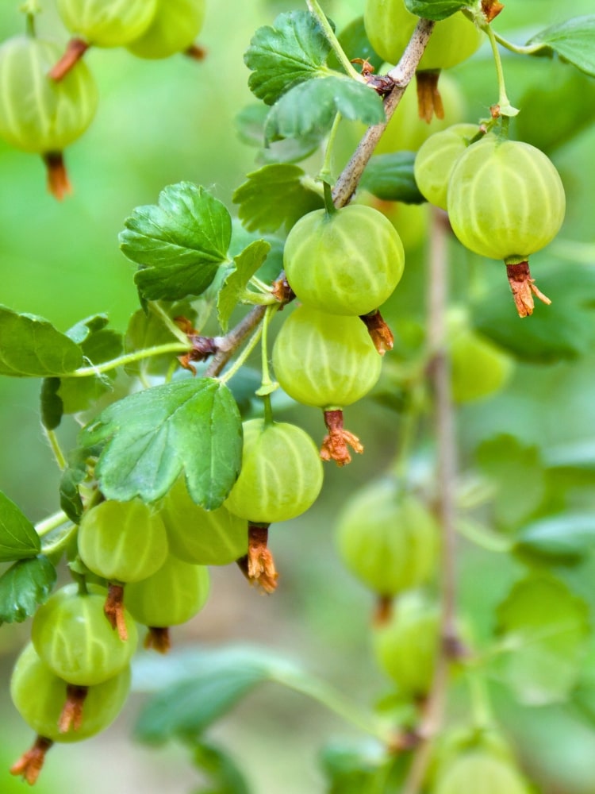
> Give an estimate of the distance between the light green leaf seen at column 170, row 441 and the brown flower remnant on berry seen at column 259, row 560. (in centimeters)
2.1
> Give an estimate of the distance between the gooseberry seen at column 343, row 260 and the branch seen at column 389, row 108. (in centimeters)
2.4
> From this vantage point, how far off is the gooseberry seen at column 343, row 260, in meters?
0.172
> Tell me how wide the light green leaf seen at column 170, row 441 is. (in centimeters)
2.1
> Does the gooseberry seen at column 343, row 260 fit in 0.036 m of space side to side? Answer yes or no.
yes
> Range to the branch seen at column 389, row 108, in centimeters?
17.9
